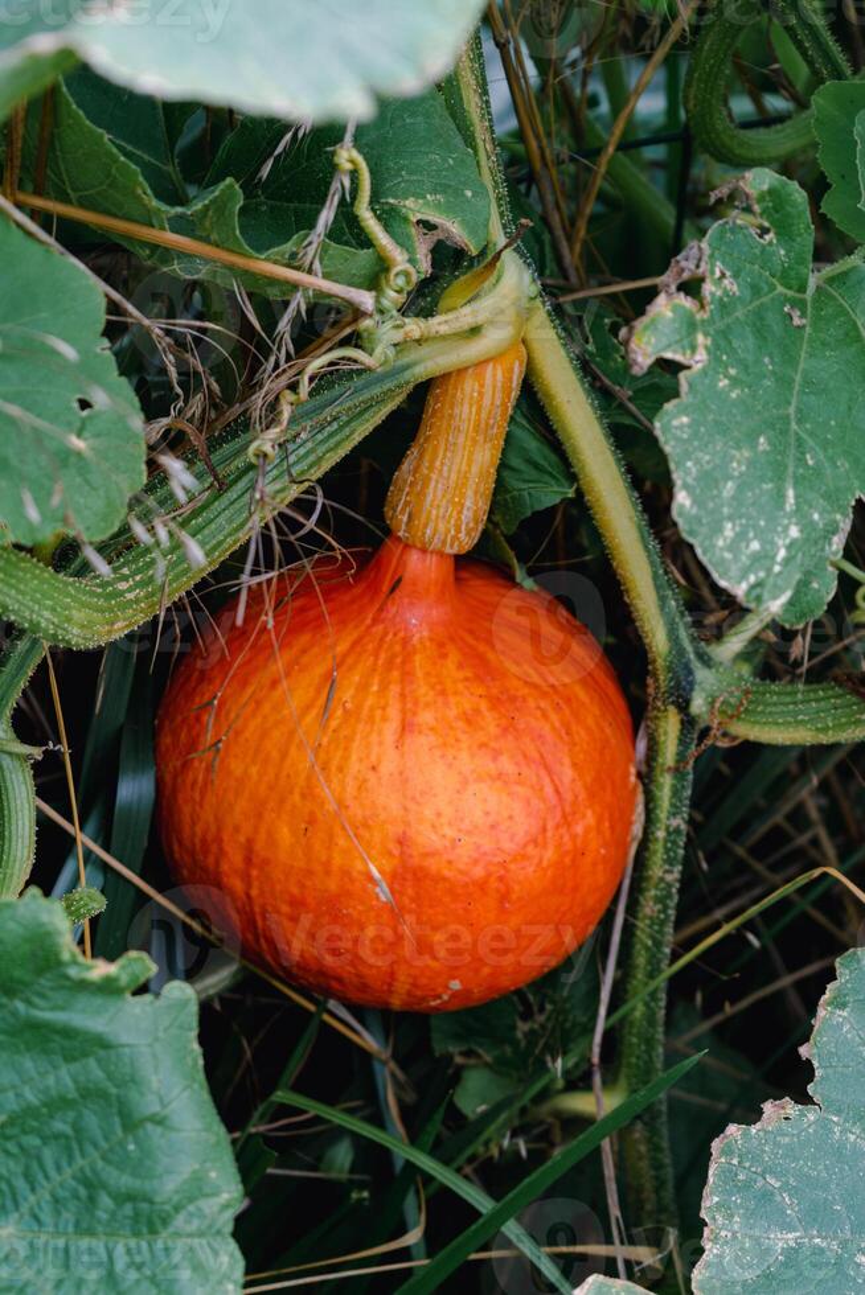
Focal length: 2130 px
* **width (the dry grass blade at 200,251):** 0.004 m
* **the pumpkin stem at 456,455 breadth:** 0.030 m
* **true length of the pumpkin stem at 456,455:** 0.081 m
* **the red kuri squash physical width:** 0.172 m
